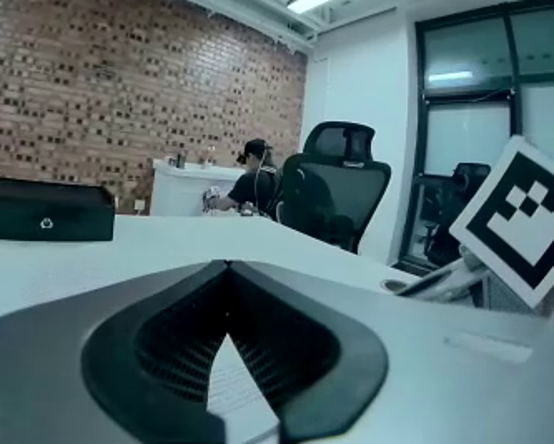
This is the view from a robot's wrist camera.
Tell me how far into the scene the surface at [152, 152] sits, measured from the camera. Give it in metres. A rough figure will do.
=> The surface at [152, 152] sits about 1.96 metres away.
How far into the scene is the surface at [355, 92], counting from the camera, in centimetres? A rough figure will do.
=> Depth: 250 centimetres.
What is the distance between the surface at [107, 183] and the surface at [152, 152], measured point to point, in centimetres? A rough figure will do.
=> Looks like 49 centimetres.
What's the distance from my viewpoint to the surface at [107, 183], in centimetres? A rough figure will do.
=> The depth is 179 centimetres.
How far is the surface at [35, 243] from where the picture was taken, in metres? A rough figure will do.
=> Approximately 0.30 metres.
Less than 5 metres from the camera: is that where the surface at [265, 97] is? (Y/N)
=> Y
